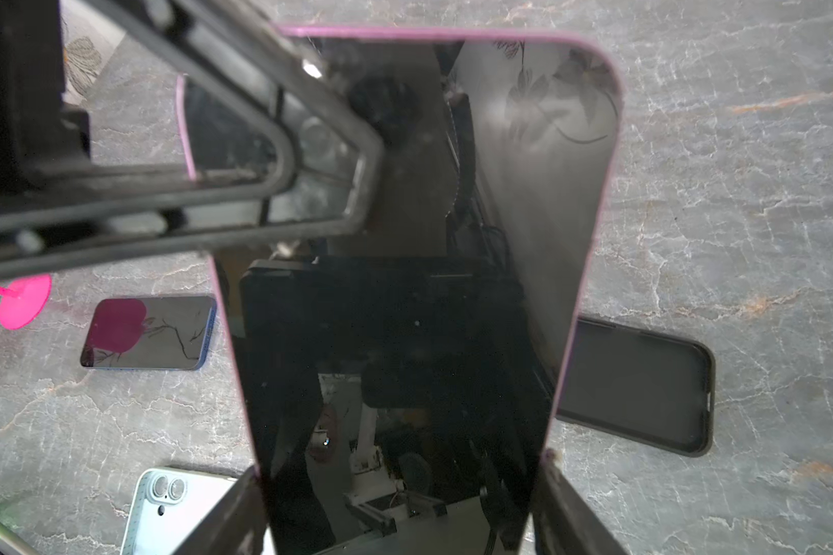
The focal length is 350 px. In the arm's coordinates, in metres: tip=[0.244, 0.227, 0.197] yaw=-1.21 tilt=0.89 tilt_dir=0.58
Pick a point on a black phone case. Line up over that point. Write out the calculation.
Black phone case: pixel (639, 378)
Going straight down, the gripper lands at: (392, 483)
Gap right in the picture ≈ 0.134 m
Gap up in the picture ≈ 0.047 m
Picture right, in the arm's axes = (cos(yaw), sin(yaw)) = (cos(-1.21), sin(-1.21)) = (0.353, -0.936)
Picture up, in the arm's axes = (-sin(yaw), cos(yaw)) = (0.936, 0.353)
Move = gap right · picture right + gap up · picture up = 0.134 · (0.353, -0.936) + 0.047 · (0.936, 0.353) = (0.091, -0.109) m
Target = tip + move = (0.244, 0.227) + (0.091, -0.109) = (0.335, 0.118) m
Length of the move = √(0.091² + (-0.109)²) = 0.142 m
Lined up before the move (within 0.02 m)? 0.142 ≥ 0.02, so no
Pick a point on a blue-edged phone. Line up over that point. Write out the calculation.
Blue-edged phone: pixel (146, 332)
Going straight down, the gripper lands at: (392, 483)
Gap right in the picture ≈ -0.309 m
Gap up in the picture ≈ 0.109 m
Picture right, in the arm's axes = (cos(yaw), sin(yaw)) = (cos(-1.21), sin(-1.21)) = (0.353, -0.936)
Picture up, in the arm's axes = (-sin(yaw), cos(yaw)) = (0.936, 0.353)
Move = gap right · picture right + gap up · picture up = -0.309 · (0.353, -0.936) + 0.109 · (0.936, 0.353) = (-0.007, 0.328) m
Target = tip + move = (0.244, 0.227) + (-0.007, 0.328) = (0.237, 0.555) m
Length of the move = √((-0.007)² + 0.328²) = 0.328 m
Lined up before the move (within 0.02 m)? 0.328 ≥ 0.02, so no
